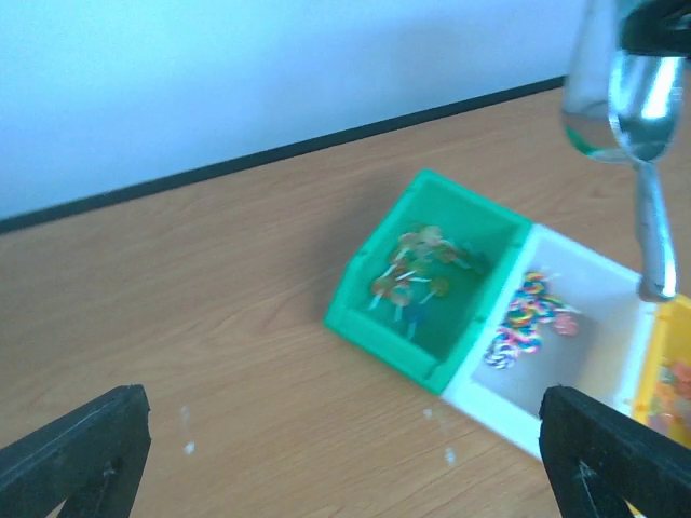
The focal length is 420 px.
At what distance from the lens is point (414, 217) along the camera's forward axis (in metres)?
0.46

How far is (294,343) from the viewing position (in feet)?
1.32

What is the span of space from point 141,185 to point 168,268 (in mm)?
138

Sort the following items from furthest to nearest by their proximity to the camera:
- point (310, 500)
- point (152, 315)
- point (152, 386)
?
1. point (152, 315)
2. point (152, 386)
3. point (310, 500)

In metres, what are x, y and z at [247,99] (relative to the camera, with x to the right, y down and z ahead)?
(-0.108, -0.186, 0.486)

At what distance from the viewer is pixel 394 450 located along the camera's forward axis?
0.36 metres

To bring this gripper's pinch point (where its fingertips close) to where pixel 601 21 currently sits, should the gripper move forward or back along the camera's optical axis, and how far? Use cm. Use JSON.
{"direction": "forward", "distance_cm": 11.9}

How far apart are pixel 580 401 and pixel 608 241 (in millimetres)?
498

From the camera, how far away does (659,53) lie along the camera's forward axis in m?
0.21

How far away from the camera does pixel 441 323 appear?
42.0cm

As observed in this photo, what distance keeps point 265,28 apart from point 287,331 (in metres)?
0.31

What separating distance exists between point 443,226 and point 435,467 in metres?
0.24

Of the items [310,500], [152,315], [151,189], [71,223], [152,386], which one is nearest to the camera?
[310,500]

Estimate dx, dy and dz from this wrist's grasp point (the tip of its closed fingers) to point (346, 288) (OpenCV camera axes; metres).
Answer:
(0.003, -0.011, 0.271)

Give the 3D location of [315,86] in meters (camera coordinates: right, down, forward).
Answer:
(-0.031, -0.212, 0.510)

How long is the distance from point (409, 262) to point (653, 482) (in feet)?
1.28

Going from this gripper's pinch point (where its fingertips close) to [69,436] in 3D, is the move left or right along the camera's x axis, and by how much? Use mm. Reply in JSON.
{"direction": "left", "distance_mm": 46}

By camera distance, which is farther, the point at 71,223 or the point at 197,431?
the point at 71,223

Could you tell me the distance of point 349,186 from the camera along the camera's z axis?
514 mm

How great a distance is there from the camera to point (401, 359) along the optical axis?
36.4 cm

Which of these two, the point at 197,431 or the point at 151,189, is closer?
the point at 197,431

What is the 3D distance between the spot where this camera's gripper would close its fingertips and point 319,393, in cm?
29.8

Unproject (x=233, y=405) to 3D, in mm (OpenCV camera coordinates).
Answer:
(-94, 126, 369)

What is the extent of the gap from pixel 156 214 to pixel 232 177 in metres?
0.10

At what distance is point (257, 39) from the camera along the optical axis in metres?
0.43

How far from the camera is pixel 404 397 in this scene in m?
0.38

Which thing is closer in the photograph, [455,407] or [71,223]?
[455,407]
